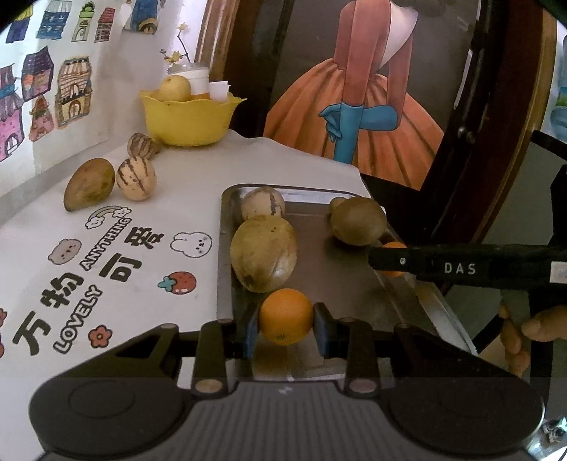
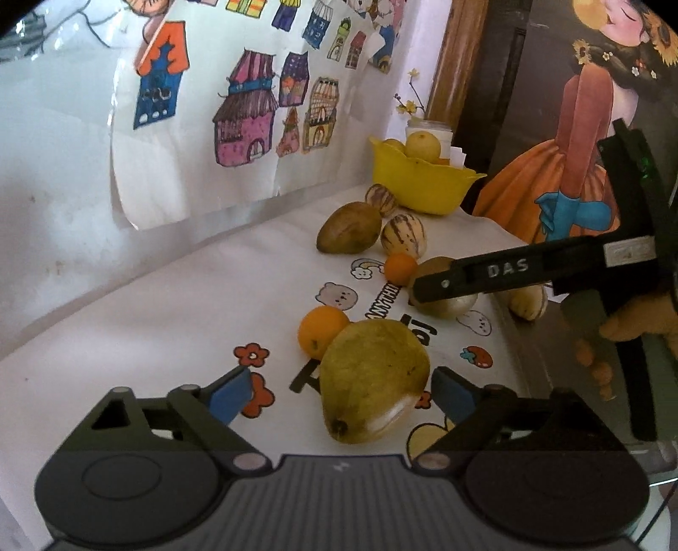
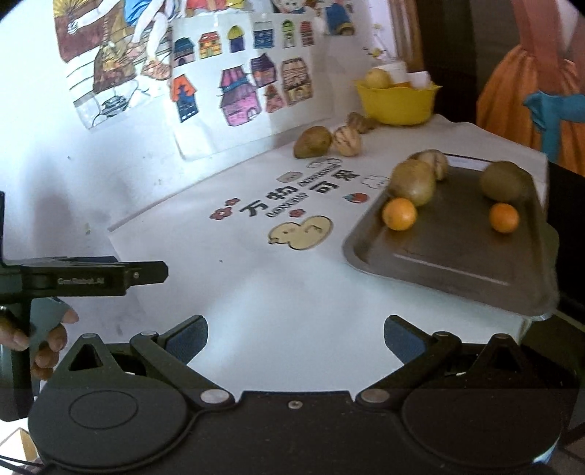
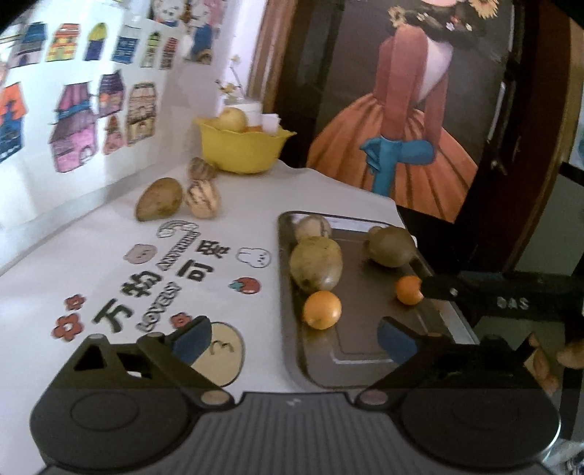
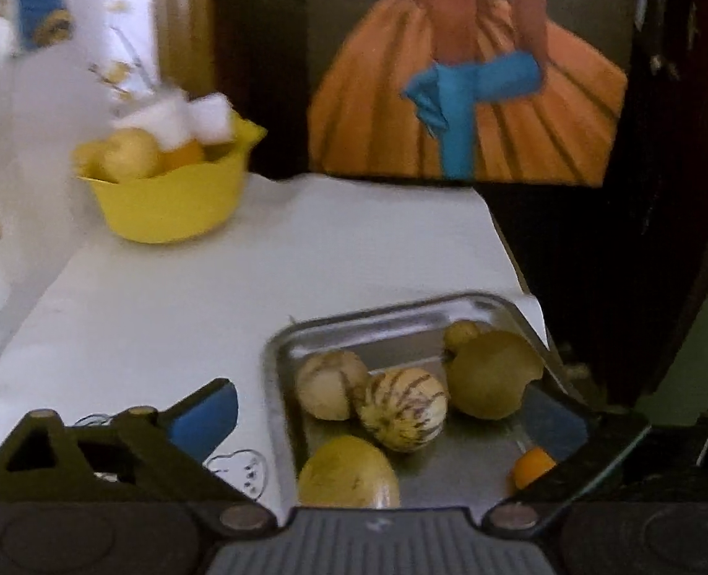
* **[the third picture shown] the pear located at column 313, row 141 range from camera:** 437 mm
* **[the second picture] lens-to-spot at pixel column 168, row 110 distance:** 173 mm
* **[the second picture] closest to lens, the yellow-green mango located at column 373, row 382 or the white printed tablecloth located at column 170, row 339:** the yellow-green mango
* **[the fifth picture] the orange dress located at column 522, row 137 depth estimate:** 783 mm
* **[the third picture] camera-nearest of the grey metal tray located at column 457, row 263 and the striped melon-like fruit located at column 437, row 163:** the grey metal tray
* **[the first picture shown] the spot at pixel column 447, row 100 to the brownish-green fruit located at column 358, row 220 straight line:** 774 mm
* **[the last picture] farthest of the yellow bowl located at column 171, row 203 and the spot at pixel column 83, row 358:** the yellow bowl located at column 171, row 203
